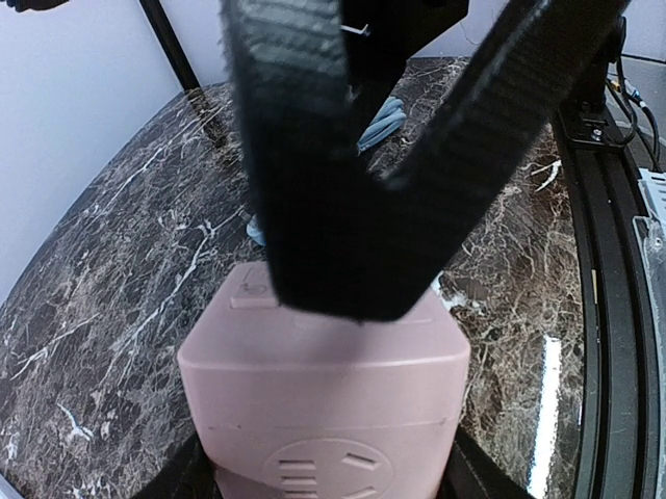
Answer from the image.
(1) how far past the cube @ column 328, row 384 is point column 19, row 250, depth-wise
Reply in plain English.
Solution: 0.386 m.
